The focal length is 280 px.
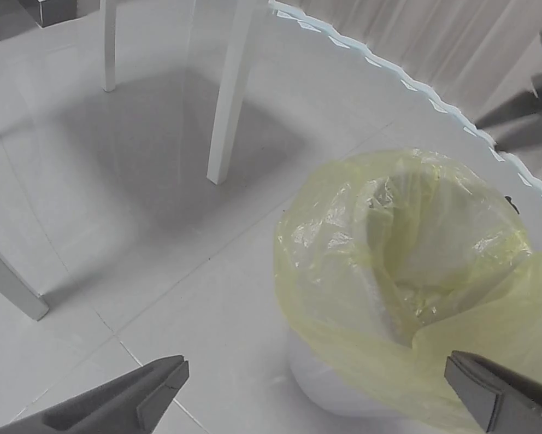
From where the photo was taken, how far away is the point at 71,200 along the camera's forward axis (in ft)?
1.29

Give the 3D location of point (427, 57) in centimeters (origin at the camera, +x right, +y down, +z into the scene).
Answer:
(71.6, -76.0, 109.6)

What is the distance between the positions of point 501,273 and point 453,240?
0.205 ft

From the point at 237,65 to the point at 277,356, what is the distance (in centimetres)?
36.6

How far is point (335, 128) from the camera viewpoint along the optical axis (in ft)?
2.34

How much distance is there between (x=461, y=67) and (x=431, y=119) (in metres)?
0.35

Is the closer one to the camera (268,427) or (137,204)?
(268,427)

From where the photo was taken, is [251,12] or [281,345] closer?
[251,12]

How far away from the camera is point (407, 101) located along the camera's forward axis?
3.383ft

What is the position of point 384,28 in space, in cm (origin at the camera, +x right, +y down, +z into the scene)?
(52.8, -92.9, 115.0)

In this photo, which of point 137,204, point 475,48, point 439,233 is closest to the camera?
point 439,233

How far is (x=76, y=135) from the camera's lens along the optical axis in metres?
0.47

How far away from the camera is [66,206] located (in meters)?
0.39

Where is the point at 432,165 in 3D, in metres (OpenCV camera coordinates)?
(0.154, -0.050, 0.242)

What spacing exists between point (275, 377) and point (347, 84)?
37.82 inches

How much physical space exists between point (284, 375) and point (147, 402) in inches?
11.64

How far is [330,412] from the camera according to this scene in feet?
1.00

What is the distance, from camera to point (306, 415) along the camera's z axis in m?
0.30

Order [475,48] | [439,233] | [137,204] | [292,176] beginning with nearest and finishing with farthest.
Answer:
[439,233] < [137,204] < [292,176] < [475,48]

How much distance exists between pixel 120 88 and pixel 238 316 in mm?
571

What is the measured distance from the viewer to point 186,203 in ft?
1.47

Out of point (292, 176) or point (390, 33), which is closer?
point (292, 176)

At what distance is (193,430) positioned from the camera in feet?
0.86
